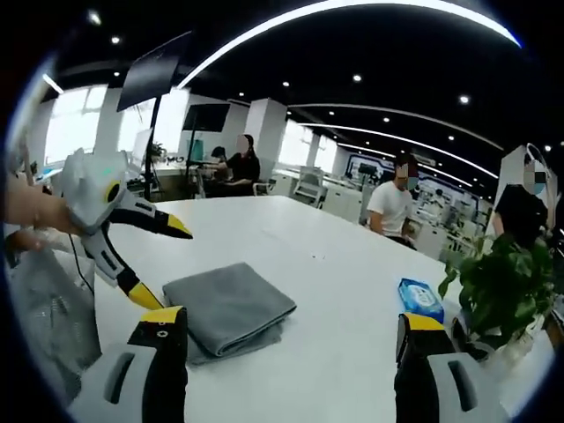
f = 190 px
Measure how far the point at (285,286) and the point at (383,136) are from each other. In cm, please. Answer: 528.8 cm
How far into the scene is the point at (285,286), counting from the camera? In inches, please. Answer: 15.9 in
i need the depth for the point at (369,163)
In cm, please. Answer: 467.3 cm
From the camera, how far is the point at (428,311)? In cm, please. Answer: 32.4 cm
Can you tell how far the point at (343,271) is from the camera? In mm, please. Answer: 521 mm
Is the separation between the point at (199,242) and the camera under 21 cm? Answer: nope
